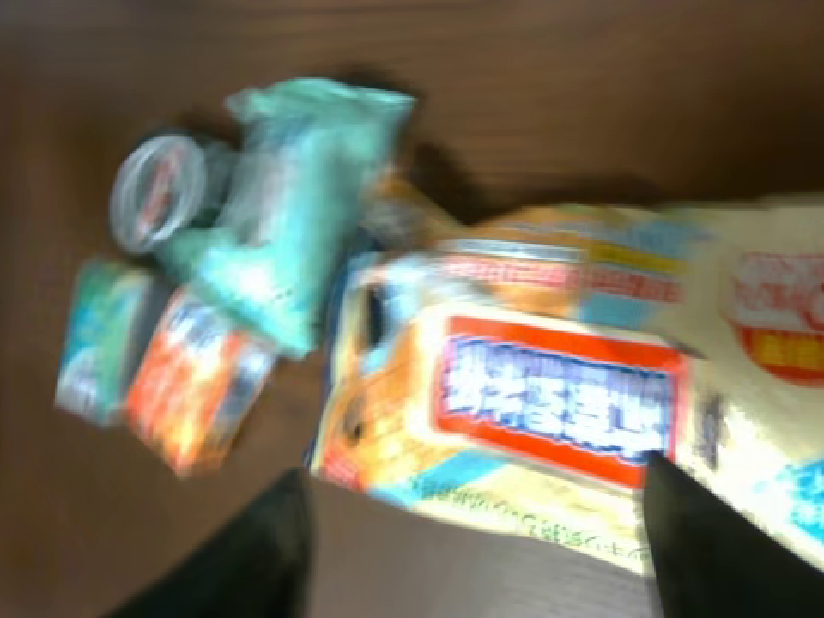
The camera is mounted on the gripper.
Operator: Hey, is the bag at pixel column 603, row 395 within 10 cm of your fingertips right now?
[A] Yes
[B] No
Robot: A
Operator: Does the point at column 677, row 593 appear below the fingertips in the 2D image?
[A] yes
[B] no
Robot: A
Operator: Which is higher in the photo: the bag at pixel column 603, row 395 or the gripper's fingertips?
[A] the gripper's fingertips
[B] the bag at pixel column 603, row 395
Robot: B
